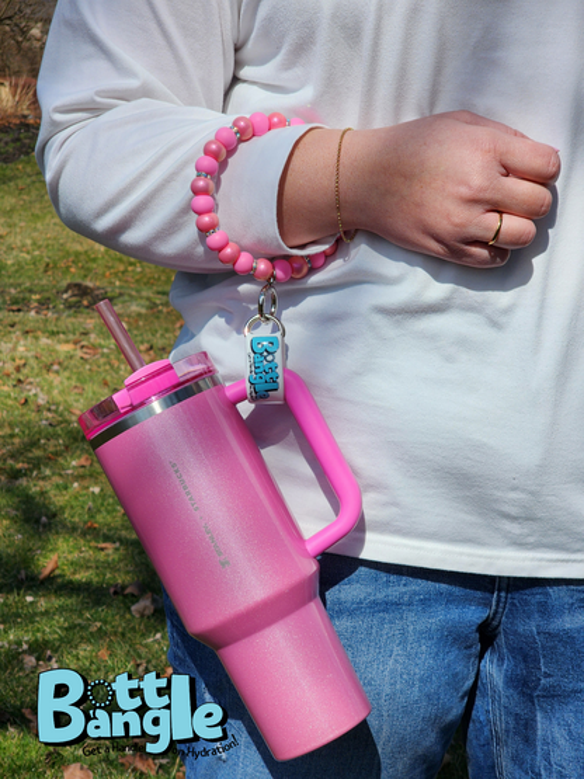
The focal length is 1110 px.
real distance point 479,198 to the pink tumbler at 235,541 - 250 mm.
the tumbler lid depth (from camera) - 687 mm.
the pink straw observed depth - 726 mm.
